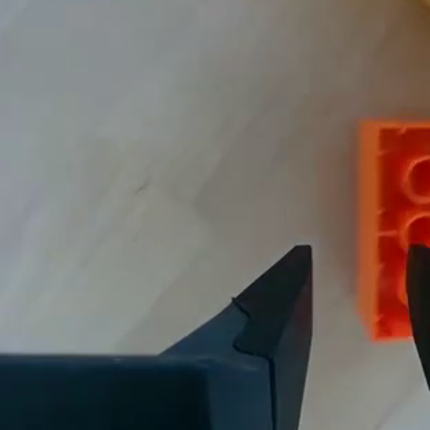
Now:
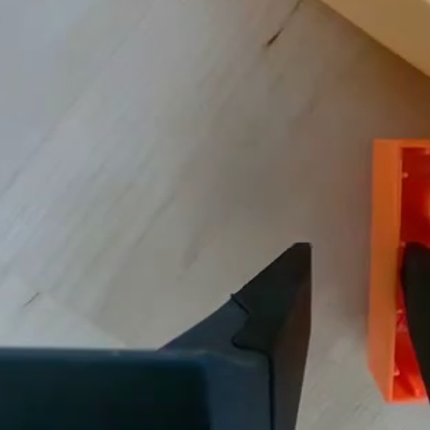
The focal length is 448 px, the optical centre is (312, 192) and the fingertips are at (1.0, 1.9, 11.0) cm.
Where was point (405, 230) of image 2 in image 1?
[383, 199]
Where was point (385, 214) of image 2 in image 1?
[366, 185]
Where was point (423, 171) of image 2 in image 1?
[399, 148]
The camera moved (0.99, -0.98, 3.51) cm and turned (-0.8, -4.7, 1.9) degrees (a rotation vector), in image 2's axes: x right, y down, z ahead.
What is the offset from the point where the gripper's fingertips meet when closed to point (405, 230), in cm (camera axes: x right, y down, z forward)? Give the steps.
In image 1: (383, 199)
Lens distortion: small
With the camera's turn undone = (383, 199) rotated by (0.8, 4.7, -1.9) degrees = (421, 190)
Shift in y = 190 − 230 = -40 px
Pixels from centre = 190 − 192 = -2 px
Depth = (focal length × move down − pixels from centre × move ahead) ÷ shift = (448 × (-0.98) − (-2) × 3.51) ÷ (-40) = (-439.04 − (-7.02)) ÷ (-40) = -432.02 ÷ (-40) = 10.8 cm
Right of the camera = (x − centre x) × depth ÷ focal length = (405 − 312) × 10.8 ÷ 448 = 2.2 cm
Down from the camera = (y − centre y) × depth ÷ focal length = (230 − 192) × 10.8 ÷ 448 = 0.9 cm
From the fingertips = (right, down, depth) − fingertips = (2.2, 0.9, 10.8) − (1.0, 1.9, 11.0) = (1.2, -1.0, -0.2) cm
If I closed now, would that point be between the fingertips? yes
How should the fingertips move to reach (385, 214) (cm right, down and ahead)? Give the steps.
In image 1: (366, 185)
Lens distortion: small
With the camera's turn undone = (366, 185) rotated by (0.8, 4.7, -1.9) degrees = (403, 176)
Shift in y = 176 − 214 = -38 px
Pixels from centre = 176 − 192 = -16 px
Depth = (focal length × move down − pixels from centre × move ahead) ÷ shift = (448 × (-0.98) − (-16) × 3.51) ÷ (-38) = (-439.04 − (-56.16)) ÷ (-38) = -382.88 ÷ (-38) = 10.1 cm
Right of the camera = (x − centre x) × depth ÷ focal length = (385 − 312) × 10.1 ÷ 448 = 1.6 cm
Down from the camera = (y − centre y) × depth ÷ focal length = (214 − 192) × 10.1 ÷ 448 = 0.5 cm
From the fingertips = (right, down, depth) − fingertips = (1.6, 0.5, 10.1) − (1.0, 1.9, 11.0) = (0.6, -1.4, -0.9) cm
If I closed now, would that point be between the fingertips? maybe
